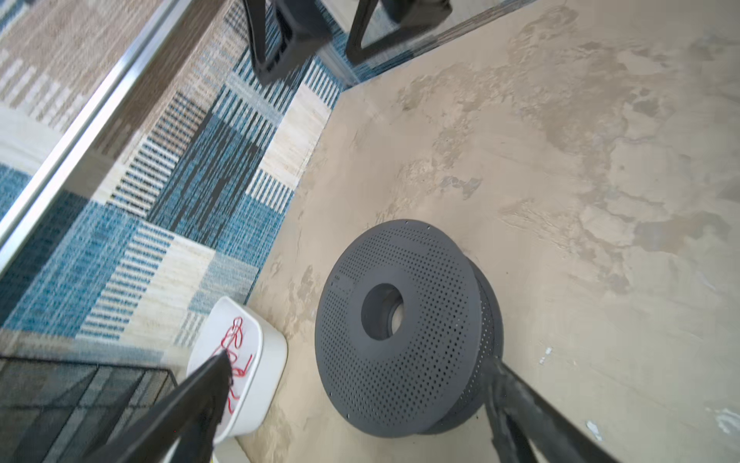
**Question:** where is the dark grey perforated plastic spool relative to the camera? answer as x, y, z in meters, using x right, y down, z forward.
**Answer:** [0.041, 0.130, 0.226]

